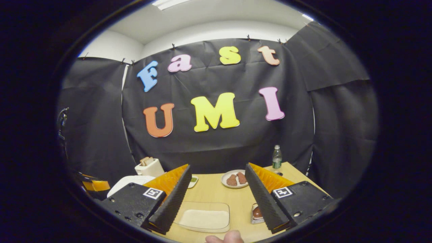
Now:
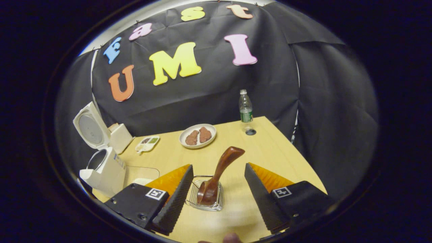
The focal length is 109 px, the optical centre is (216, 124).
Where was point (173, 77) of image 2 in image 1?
[214, 127]
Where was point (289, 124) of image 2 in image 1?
[305, 163]
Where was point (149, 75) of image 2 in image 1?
[190, 120]
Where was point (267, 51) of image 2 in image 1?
[291, 103]
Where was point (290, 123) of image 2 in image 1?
[305, 163]
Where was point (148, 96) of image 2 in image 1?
[187, 139]
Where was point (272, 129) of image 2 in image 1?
[294, 172]
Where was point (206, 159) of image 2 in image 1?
[247, 197]
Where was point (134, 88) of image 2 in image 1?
[173, 128]
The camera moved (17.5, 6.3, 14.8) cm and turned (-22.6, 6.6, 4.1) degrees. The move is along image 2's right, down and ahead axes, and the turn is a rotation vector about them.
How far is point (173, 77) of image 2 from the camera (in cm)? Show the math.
Same point in image 1: (214, 127)
Lens distortion: too large to triangulate
Depth by eye ≈ 63.2 cm
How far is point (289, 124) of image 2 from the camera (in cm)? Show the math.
Same point in image 1: (305, 163)
Lens distortion: too large to triangulate
Depth by eye ≈ 81.5 cm
